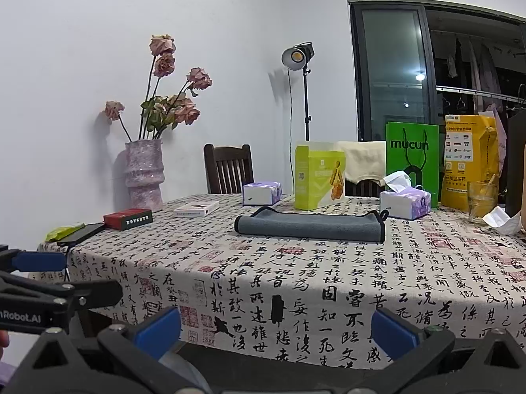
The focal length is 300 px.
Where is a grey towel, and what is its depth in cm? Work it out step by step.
Location: (266, 222)
Edges: (235, 221), (384, 226)
Span in the image = sqrt((384 - 235)^2 + (226 - 221)^2) = 149 px
Real span: about 28.8 cm
Distance = focal length * real span / span in the image = 300 * 28.8 / 149 = 58.0 cm
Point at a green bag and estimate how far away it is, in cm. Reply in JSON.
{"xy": [411, 143], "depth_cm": 81.7}
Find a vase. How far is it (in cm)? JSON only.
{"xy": [145, 168], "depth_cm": 83.2}
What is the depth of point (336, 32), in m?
1.958
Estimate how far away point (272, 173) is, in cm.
207.0
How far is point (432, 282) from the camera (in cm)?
33.8
